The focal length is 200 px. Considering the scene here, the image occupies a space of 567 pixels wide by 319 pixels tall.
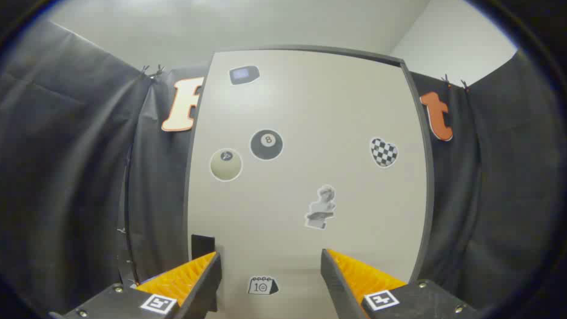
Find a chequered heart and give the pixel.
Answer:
(383, 151)

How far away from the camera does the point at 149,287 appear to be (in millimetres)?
66

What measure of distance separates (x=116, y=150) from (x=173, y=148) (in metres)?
0.252

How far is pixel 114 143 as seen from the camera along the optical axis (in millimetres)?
565

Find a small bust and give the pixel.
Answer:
[321, 207]

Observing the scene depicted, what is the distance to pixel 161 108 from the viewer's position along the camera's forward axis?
698 millimetres

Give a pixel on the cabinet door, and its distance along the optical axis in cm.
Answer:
[329, 107], 21.4 cm

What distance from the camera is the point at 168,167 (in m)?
0.643

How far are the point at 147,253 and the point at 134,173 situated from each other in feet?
1.205

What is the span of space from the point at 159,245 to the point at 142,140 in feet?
1.569

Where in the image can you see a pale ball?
(225, 164)

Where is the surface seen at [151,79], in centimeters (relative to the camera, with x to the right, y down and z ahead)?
(-62.9, -47.2, 74.1)

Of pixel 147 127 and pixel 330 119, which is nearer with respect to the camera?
pixel 330 119

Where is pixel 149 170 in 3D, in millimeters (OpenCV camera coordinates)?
(-507, 38, 632)

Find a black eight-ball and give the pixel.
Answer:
(265, 144)

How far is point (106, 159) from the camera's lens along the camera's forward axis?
0.525 meters

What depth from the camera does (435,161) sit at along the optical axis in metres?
0.721

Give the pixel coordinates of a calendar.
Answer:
(262,285)

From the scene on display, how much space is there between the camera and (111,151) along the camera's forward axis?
1.806ft

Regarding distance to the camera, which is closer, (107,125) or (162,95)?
(107,125)

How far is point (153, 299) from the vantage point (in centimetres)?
5.1

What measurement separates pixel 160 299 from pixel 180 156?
2.251ft
